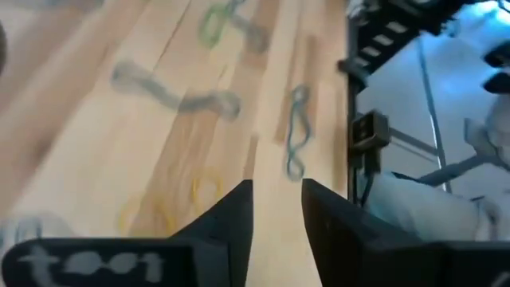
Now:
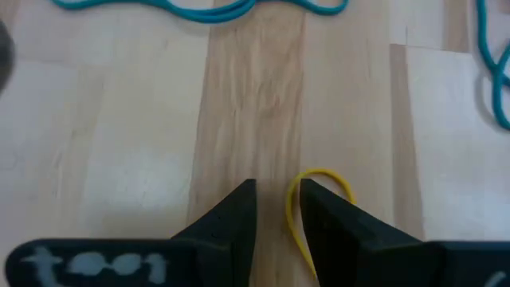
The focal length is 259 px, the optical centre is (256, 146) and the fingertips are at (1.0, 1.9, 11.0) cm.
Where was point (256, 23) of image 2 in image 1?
[196, 118]
